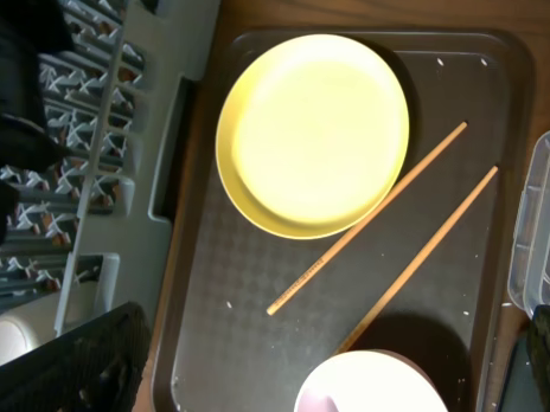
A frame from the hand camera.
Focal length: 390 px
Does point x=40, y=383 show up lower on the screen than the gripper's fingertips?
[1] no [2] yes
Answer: 2
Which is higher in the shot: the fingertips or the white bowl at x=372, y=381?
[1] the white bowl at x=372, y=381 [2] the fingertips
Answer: 2
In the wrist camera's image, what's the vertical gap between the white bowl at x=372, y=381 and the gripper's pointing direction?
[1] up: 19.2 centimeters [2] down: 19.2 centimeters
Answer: 2
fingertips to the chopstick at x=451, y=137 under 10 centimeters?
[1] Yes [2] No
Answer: 2
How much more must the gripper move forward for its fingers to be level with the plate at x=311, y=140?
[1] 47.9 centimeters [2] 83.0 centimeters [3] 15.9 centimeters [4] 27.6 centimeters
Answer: 4
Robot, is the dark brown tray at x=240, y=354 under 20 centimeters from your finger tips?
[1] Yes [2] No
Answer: 2
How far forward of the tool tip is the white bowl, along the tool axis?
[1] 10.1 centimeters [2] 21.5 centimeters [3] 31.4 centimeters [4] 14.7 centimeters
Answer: 4
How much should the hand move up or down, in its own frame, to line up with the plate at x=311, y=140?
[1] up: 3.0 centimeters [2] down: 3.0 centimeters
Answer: 2
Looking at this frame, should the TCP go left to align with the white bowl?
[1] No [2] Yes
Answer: 1
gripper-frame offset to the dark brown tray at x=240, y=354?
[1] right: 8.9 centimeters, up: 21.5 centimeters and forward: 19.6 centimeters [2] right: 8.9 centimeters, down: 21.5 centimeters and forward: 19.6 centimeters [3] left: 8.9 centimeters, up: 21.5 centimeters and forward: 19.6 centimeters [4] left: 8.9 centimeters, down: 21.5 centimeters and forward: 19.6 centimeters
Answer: 4
